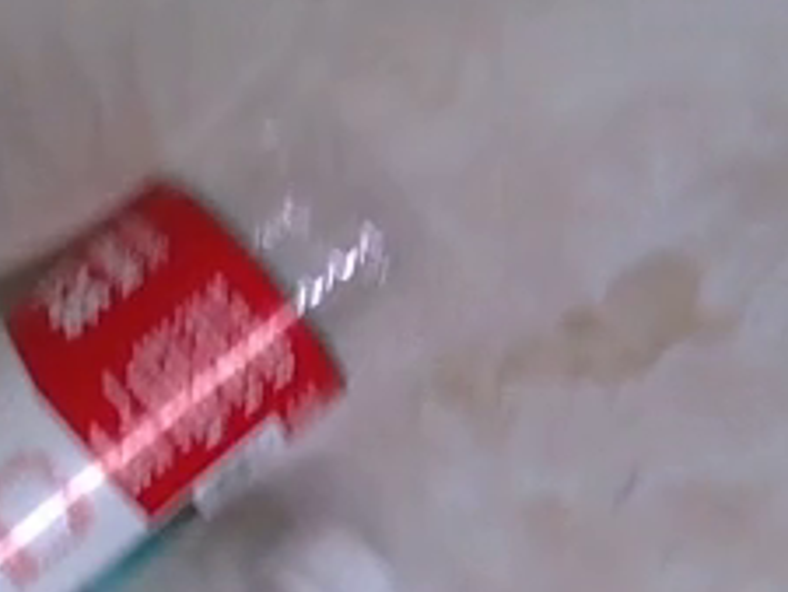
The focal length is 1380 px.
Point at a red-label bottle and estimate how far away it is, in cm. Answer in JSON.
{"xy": [120, 422], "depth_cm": 28.3}
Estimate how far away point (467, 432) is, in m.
0.349
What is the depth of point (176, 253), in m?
0.290
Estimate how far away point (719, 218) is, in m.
0.359
